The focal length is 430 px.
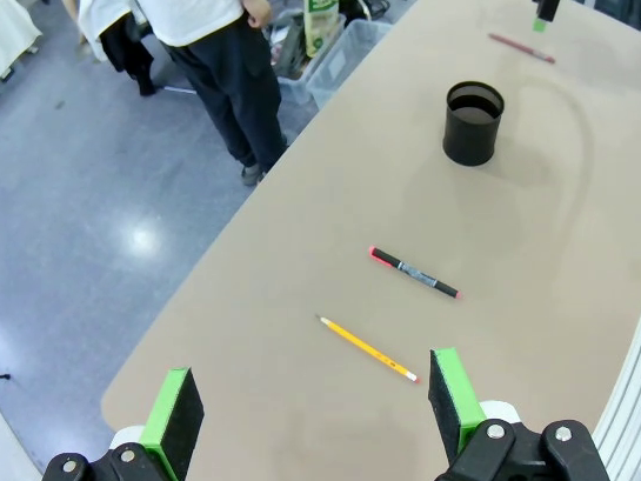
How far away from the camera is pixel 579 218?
54.6cm

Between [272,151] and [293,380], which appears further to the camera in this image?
[272,151]

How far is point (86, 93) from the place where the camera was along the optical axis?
96.33 inches

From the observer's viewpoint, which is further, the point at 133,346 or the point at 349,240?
the point at 133,346

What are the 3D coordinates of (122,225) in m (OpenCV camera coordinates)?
(-0.938, -0.076, 1.884)

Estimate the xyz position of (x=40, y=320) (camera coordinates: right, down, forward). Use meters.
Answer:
(-1.366, 0.386, 1.750)

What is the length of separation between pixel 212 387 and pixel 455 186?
0.45 metres

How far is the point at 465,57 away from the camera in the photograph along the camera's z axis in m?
0.71

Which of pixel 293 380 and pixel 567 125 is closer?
pixel 293 380

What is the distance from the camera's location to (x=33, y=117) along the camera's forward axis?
2.50 meters

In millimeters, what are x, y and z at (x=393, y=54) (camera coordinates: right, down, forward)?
(138, -349, 745)

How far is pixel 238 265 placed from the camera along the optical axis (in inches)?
24.18

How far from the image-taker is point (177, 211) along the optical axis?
185.4cm

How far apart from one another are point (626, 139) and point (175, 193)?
1.78 meters

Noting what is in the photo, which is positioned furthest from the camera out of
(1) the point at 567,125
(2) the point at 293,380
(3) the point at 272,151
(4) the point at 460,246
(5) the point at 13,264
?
(5) the point at 13,264

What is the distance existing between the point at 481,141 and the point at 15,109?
3.42 metres

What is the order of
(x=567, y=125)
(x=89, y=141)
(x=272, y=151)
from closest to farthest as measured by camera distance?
(x=567, y=125)
(x=272, y=151)
(x=89, y=141)

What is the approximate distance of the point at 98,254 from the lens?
6.048 feet

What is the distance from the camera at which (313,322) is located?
556mm

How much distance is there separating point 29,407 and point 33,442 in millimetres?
172

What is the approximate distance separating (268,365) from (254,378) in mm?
26

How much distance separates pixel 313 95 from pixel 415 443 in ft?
5.58

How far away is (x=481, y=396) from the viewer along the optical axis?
47.5 centimetres
